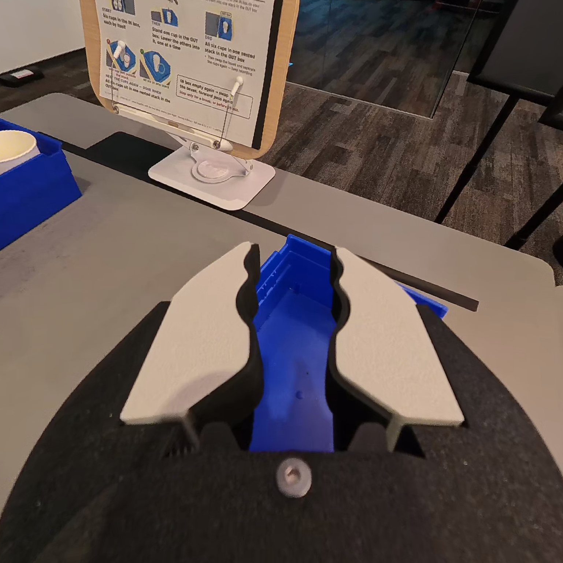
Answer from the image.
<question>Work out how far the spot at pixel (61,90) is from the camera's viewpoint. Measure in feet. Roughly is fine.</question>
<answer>Depth: 8 ft.</answer>
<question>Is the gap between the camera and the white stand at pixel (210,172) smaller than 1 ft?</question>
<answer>no</answer>
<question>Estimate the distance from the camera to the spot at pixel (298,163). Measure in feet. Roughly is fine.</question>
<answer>Maybe 6 ft.</answer>
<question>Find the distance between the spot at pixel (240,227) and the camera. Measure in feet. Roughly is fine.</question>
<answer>About 2 ft from the camera.</answer>
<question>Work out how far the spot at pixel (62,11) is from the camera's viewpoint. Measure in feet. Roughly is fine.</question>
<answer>I'd estimate 8 ft.</answer>
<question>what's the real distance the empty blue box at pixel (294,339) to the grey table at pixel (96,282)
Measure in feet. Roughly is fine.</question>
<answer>I get 1 ft.</answer>
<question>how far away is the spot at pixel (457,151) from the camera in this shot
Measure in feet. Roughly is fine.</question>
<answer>Roughly 7 ft.</answer>
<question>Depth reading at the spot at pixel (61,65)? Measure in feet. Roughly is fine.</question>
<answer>Maybe 9 ft.</answer>
